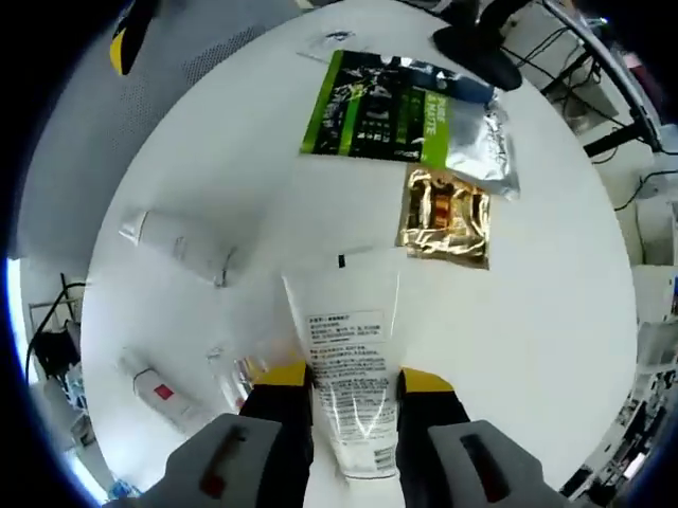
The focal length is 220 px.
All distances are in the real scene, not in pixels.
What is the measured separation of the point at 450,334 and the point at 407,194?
0.093 meters

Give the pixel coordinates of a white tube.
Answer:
(342, 349)

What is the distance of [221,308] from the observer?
0.126 m

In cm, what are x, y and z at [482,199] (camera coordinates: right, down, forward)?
(8.7, -4.5, 12.8)

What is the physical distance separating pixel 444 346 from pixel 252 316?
4.85 inches

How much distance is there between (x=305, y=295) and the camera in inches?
4.77

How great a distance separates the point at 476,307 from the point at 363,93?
0.546ft

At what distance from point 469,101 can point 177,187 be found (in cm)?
23.8

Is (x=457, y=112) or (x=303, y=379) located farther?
(x=457, y=112)

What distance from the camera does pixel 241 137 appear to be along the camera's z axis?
125 mm

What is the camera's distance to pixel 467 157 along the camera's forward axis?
0.125 meters

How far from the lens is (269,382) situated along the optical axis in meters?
0.083

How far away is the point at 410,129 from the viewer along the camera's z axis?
124mm

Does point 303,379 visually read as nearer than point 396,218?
Yes

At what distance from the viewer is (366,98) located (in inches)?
4.87

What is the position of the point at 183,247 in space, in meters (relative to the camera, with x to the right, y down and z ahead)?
(-0.093, -0.010, 0.097)

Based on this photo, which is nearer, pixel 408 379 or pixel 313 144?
pixel 408 379

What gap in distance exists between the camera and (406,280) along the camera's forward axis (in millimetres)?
129
